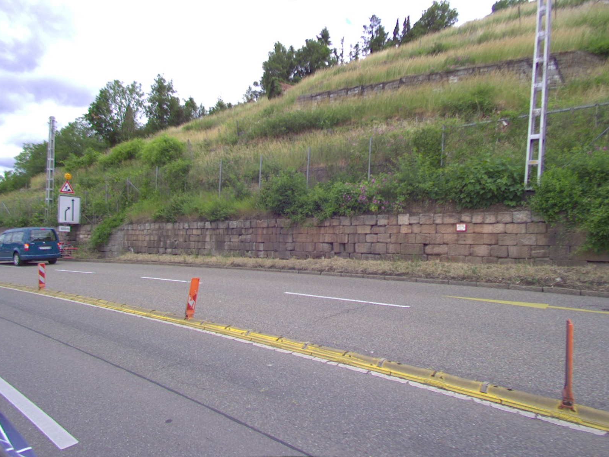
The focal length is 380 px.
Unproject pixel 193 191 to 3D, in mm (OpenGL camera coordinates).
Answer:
(-5717, 1847, -19434)

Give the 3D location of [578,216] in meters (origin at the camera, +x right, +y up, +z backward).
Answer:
(6.17, 0.25, -8.72)

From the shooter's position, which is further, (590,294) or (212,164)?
(212,164)

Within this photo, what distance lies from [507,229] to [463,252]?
1195 mm

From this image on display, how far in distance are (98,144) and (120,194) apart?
28185 mm

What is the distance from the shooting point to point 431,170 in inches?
455

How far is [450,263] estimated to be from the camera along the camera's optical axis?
10452 mm

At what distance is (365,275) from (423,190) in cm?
295

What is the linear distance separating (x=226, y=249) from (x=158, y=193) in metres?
6.98

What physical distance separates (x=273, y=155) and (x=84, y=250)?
40.7 ft

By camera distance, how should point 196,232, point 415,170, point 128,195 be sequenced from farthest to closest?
1. point 128,195
2. point 196,232
3. point 415,170

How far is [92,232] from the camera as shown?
2102 cm

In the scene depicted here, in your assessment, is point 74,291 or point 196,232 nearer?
point 74,291

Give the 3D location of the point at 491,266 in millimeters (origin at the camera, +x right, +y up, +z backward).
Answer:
(4717, -926, -9714)

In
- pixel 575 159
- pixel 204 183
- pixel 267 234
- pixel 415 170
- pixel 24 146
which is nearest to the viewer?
pixel 575 159

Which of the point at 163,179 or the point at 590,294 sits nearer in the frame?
the point at 590,294

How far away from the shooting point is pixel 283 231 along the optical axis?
544 inches

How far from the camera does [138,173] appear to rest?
2560 cm

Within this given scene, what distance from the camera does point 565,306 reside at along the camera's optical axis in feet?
23.2

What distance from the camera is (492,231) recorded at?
388 inches

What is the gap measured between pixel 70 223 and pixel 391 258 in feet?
64.5

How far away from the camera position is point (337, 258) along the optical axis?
12588 millimetres

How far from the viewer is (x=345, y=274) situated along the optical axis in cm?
1156
